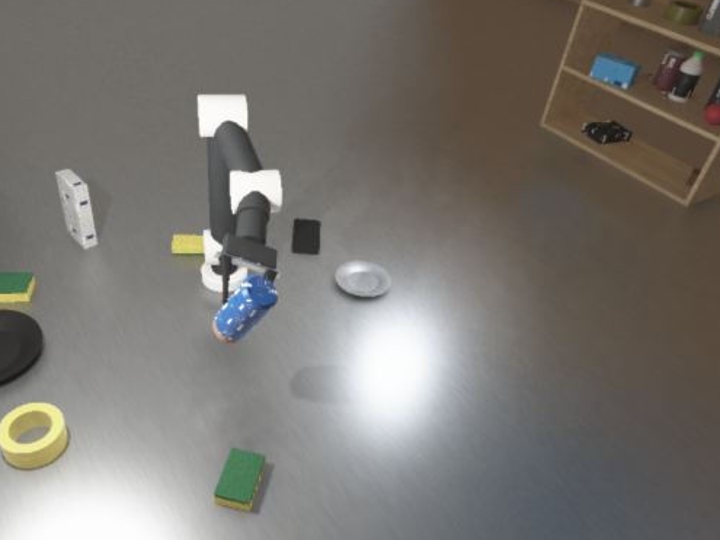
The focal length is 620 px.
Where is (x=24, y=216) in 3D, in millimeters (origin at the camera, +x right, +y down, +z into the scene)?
(-921, -148, 1655)

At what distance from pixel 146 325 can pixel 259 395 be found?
332mm

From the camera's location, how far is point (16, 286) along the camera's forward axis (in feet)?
4.578

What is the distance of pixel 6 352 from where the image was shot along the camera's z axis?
1.274 m

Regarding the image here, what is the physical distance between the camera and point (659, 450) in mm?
1315

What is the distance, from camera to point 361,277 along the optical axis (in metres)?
1.628

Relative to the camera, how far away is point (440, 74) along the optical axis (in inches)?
111.64

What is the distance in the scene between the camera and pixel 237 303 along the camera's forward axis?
1037mm

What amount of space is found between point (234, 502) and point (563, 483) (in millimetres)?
631

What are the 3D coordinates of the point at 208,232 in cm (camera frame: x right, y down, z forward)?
(-36.1, -9.0, 146.5)

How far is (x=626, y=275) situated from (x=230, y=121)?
118.8cm

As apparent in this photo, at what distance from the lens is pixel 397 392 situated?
134.2cm

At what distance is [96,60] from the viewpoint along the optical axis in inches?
99.43

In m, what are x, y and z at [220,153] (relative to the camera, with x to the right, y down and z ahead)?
(-0.295, -0.246, 1.301)

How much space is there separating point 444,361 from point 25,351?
0.919 metres

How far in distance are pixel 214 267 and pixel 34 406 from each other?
1.724 ft

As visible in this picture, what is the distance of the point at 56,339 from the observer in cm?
132.6

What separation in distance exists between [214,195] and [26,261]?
55.1 cm
